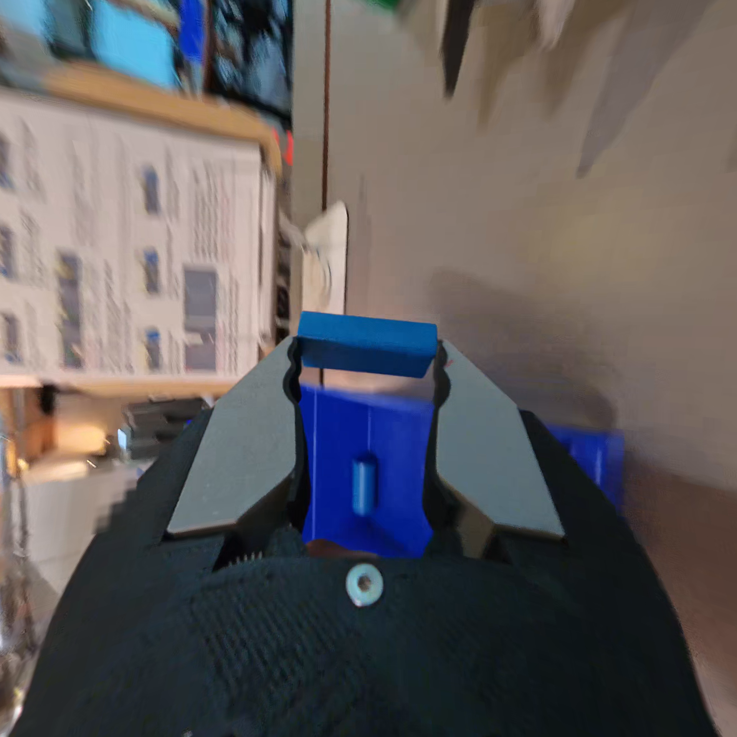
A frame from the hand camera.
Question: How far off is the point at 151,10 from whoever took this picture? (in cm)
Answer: about 405.6 centimeters

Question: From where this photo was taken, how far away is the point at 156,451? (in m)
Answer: about 1.671 meters

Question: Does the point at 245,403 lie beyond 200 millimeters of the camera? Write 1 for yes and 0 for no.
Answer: 0

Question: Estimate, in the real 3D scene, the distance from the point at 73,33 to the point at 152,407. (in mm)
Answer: about 6949 millimeters

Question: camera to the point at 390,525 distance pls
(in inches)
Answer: about 14.8 inches

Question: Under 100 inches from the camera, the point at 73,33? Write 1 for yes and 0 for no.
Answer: 0

